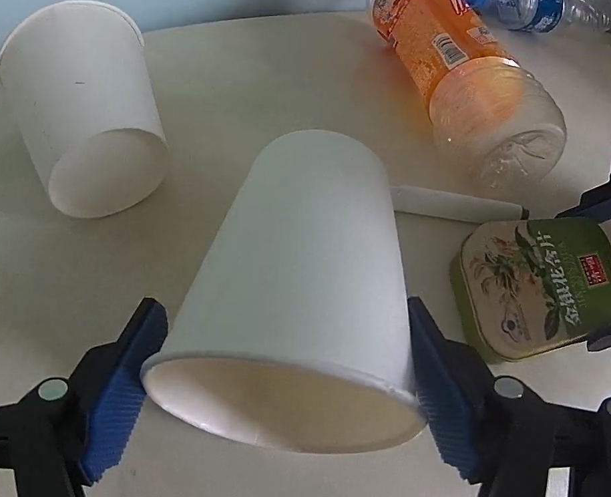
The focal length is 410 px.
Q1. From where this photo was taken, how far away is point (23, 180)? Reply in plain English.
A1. Close to 164 mm.

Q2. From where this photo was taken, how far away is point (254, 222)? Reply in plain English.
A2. Close to 99 mm.

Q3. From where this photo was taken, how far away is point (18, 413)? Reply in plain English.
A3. Close to 61 mm.

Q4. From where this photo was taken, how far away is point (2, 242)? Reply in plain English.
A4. Close to 147 mm.

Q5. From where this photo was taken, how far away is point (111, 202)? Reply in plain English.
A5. Close to 158 mm.

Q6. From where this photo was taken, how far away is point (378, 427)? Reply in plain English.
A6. Close to 104 mm.

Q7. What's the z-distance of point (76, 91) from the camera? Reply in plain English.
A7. Depth: 128 mm.

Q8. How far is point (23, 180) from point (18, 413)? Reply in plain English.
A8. About 146 mm, straight-line.

